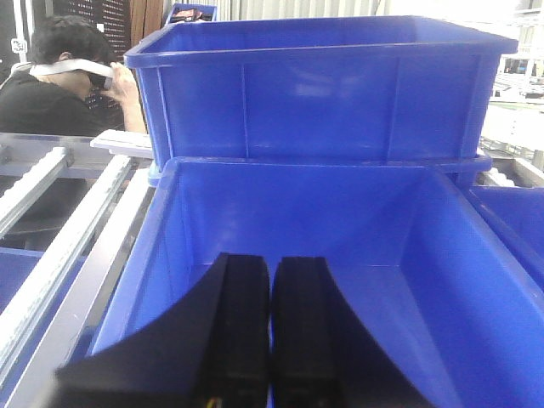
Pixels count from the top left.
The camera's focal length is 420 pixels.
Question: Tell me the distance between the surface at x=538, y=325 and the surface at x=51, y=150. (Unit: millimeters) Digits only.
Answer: 1013

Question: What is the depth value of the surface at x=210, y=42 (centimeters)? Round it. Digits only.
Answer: 78

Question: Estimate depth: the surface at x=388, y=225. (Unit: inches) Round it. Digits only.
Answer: 23

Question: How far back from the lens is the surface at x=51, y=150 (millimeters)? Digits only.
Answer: 1011

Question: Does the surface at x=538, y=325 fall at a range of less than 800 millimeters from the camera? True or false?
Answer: True

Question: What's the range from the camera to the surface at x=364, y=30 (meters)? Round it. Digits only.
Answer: 0.76

